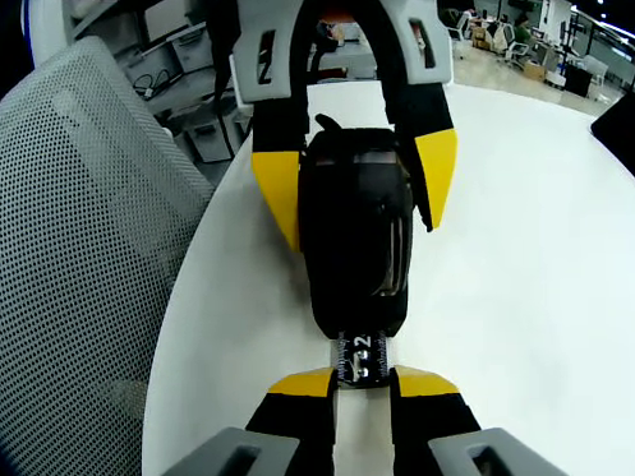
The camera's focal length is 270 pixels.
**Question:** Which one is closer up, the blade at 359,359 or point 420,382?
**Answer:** point 420,382

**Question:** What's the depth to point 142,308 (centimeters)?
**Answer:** 16.8

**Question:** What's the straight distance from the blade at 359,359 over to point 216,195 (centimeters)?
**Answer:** 18.8

